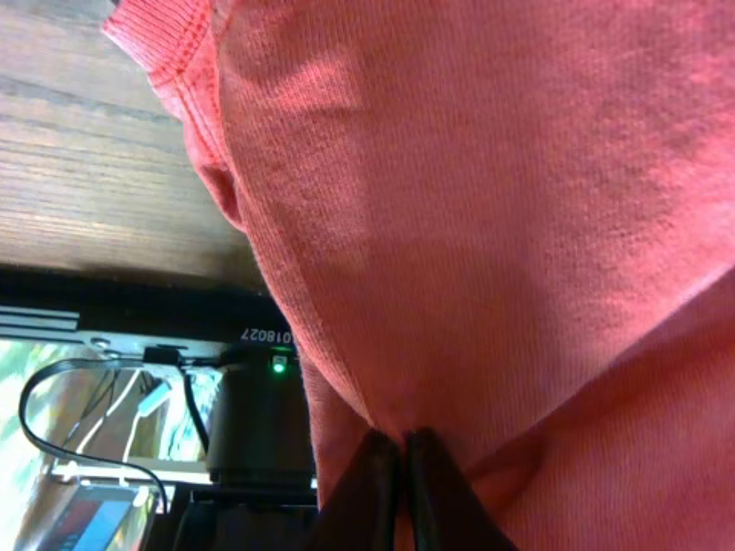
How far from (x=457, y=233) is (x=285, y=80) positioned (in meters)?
0.05

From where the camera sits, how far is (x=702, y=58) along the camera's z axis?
110 mm

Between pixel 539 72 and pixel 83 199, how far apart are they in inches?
6.75

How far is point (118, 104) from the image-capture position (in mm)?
150

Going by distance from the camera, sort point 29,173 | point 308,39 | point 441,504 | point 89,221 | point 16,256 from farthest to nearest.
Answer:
point 16,256 → point 89,221 → point 29,173 → point 308,39 → point 441,504

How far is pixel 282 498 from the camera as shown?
251 millimetres

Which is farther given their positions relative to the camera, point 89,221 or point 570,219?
point 89,221

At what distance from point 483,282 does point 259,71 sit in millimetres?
70

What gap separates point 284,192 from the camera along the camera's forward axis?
11.5 cm

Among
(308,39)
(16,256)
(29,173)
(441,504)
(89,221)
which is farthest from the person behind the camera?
(16,256)

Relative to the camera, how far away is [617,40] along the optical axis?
110 millimetres

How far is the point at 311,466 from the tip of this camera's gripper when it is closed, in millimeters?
193

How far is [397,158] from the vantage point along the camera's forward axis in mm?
116

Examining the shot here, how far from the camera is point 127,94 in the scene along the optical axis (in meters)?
0.15

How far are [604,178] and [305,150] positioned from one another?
0.07 meters

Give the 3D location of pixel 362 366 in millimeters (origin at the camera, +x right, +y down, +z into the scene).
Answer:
(-1, 20, 112)

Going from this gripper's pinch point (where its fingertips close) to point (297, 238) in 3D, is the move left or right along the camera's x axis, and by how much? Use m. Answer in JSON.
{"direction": "left", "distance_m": 0.021}

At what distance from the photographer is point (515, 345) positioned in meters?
0.12

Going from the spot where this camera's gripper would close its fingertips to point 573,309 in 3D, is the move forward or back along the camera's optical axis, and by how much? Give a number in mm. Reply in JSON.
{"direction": "forward", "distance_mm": 25}

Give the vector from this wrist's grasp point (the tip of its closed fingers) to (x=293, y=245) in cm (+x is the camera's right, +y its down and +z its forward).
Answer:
(-2.2, -4.1, 2.1)

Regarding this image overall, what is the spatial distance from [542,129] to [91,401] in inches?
10.52

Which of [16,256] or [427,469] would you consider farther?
[16,256]

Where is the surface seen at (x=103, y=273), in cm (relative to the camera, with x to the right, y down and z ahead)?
(-13.1, -0.1, 25.6)

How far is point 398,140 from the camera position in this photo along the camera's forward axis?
0.377ft

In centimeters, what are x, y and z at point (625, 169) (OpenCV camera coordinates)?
(6.3, -2.6, 11.7)

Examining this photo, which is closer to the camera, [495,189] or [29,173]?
[495,189]

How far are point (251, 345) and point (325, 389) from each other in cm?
15.6
